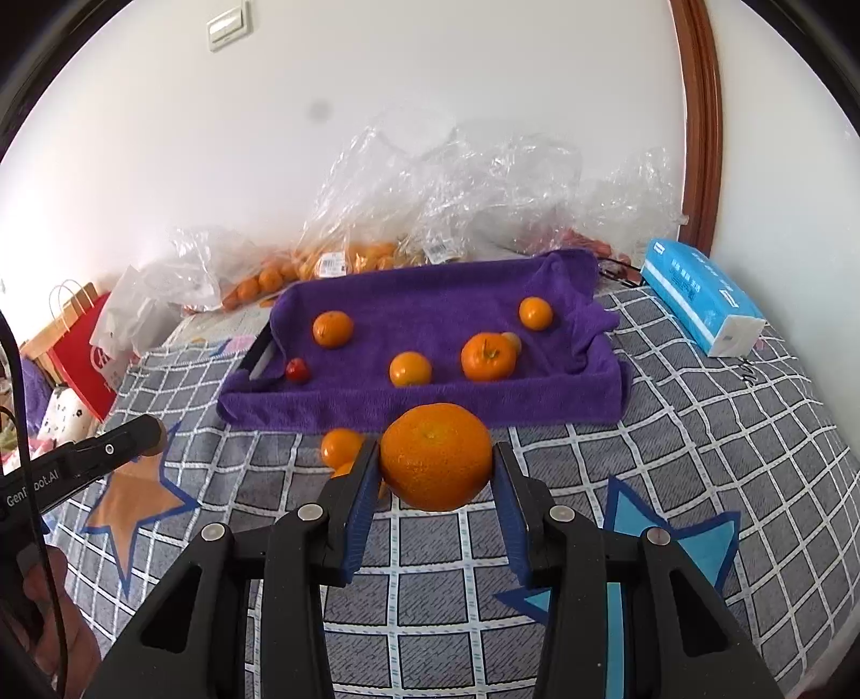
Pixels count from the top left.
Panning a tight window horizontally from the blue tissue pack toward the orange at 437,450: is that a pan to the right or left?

Left.

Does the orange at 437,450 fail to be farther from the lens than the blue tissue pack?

Yes.

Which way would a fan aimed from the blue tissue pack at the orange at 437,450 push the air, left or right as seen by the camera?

Left.

